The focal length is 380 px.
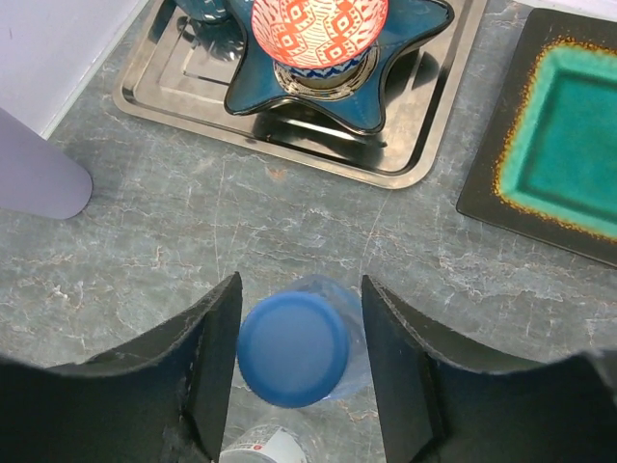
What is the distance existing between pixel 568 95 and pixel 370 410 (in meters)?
0.314

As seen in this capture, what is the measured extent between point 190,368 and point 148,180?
1.131 feet

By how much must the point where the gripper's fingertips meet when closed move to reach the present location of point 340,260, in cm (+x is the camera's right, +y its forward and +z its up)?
(3.2, 18.4, -0.4)

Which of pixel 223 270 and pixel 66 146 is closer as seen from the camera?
pixel 223 270

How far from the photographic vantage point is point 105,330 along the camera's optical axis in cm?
35.3

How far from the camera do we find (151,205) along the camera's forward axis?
37.7cm

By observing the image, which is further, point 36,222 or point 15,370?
point 36,222

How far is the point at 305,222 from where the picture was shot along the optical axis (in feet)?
1.137

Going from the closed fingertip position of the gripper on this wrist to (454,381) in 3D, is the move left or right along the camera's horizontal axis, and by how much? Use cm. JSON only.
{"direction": "right", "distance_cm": 2.4}

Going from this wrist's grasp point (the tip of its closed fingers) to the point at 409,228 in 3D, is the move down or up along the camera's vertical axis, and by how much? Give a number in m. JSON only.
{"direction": "up", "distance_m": 0.024}

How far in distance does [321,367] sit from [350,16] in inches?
13.33

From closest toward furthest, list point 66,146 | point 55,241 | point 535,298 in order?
point 535,298 → point 55,241 → point 66,146

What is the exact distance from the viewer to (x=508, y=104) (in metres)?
0.319

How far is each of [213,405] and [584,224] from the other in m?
0.318

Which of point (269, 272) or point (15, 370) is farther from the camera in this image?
point (269, 272)

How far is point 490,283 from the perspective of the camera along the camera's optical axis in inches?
12.11

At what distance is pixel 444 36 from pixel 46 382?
16.50 inches

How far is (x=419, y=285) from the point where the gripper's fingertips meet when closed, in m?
0.195

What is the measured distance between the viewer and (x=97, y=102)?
1.384 ft

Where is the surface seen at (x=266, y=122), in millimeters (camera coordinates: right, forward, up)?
(-40, 375, 109)

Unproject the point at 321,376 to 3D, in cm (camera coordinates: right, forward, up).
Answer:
(0.4, 10.9, -4.2)

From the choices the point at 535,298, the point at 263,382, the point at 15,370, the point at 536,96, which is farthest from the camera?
the point at 536,96

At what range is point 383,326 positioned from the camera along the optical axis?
0.103 metres

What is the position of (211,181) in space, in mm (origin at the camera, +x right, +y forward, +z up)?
(-94, 373, 50)

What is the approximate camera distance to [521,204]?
0.996 feet

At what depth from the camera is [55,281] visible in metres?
0.375

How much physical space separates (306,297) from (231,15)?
40.4 centimetres
